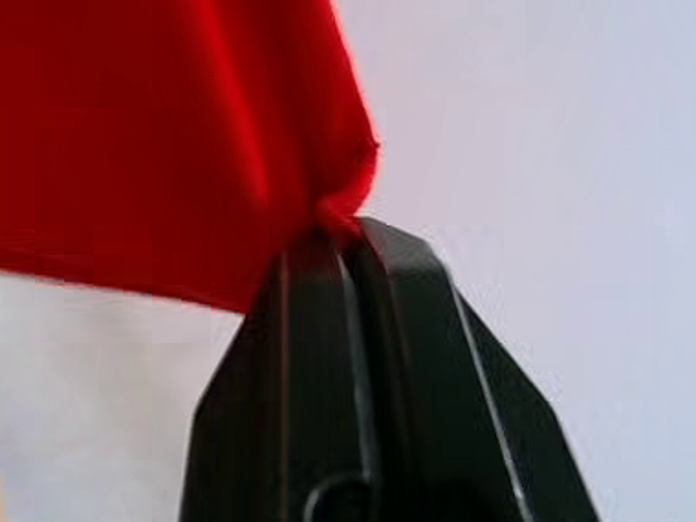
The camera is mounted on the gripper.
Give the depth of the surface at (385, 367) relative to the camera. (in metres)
0.069

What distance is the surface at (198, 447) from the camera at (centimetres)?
6.7

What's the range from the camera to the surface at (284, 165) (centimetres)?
9.6

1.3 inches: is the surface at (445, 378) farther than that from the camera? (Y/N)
Y

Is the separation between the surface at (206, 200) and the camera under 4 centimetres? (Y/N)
N

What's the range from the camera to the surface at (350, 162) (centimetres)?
9.6

